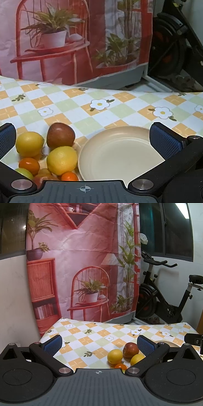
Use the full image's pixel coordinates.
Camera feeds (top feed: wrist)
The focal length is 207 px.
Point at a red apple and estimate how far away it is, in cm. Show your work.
Location: (61, 134)
Endpoints: (46, 137), (74, 132)
Span in pixels = √((74 - 46)² + (137 - 132)²) = 28 px
Actual span ≈ 5.4 cm
Depth = focal length · actual span / span in pixels = 207 · 5.4 / 28 = 39.9 cm
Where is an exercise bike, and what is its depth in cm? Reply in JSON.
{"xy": [195, 38], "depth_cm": 110.0}
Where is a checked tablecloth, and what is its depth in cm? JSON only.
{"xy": [120, 104], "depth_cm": 53.0}
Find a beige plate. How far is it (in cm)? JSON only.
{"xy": [114, 156], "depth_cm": 36.8}
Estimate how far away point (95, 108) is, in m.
0.519
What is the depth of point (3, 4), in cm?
77.9
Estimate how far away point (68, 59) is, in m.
1.057
